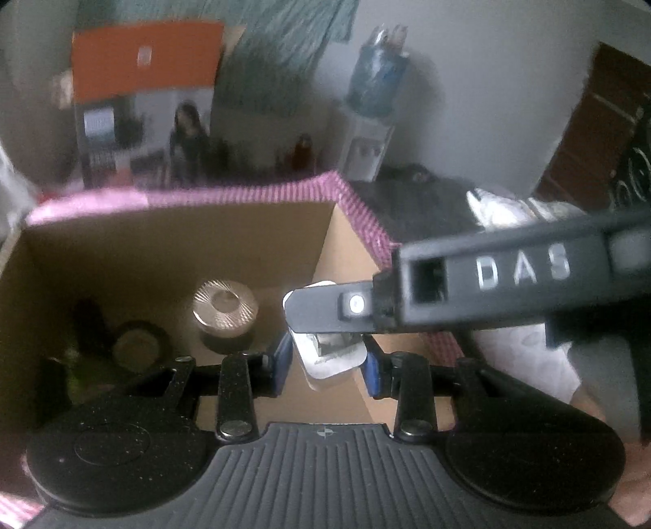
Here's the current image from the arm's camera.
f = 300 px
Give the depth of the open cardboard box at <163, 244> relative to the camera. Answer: The distance from the camera to the open cardboard box at <163, 244> is 23.9 centimetres.
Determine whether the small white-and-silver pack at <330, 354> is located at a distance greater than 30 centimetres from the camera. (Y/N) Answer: N
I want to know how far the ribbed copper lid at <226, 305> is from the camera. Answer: Relative to the camera, the ribbed copper lid at <226, 305> sits at a depth of 24.6 centimetres.
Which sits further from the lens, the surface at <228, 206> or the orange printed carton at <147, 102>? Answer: Of the orange printed carton at <147, 102> and the surface at <228, 206>, the more remote from the camera is the orange printed carton at <147, 102>.
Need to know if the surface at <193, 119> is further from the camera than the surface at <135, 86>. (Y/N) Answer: Y
